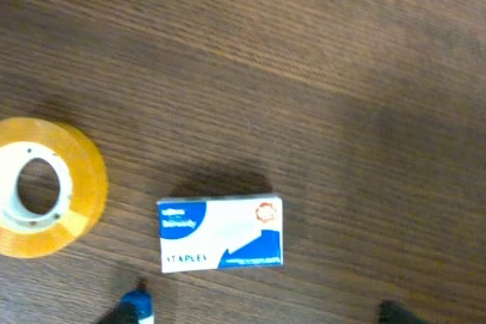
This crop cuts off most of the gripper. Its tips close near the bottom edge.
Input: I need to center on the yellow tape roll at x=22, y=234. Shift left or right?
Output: left
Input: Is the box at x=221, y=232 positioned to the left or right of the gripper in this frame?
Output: left
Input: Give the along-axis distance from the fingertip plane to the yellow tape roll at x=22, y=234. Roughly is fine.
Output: 6 cm
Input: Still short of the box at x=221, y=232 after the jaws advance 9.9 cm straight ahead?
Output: no
